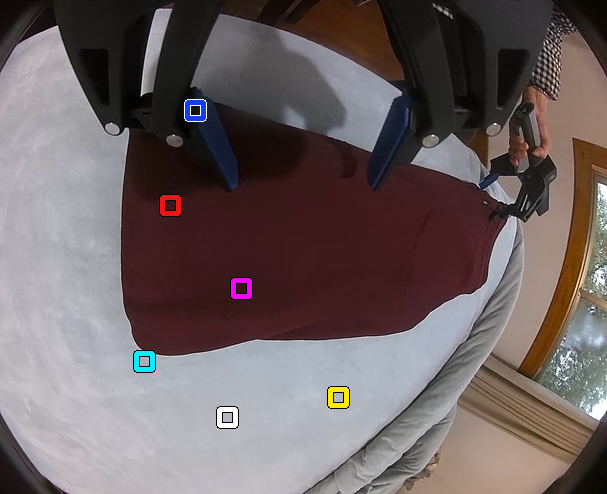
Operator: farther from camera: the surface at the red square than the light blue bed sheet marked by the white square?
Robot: Nope.
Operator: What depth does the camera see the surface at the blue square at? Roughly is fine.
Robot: Approx. 0.06 meters.
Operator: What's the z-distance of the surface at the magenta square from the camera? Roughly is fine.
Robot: Approx. 0.16 meters.
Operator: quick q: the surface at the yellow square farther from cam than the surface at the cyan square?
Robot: Yep.
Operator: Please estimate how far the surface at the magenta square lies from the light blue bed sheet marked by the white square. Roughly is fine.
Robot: Approx. 0.20 meters.
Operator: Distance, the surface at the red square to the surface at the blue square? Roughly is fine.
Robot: Approx. 0.07 meters.
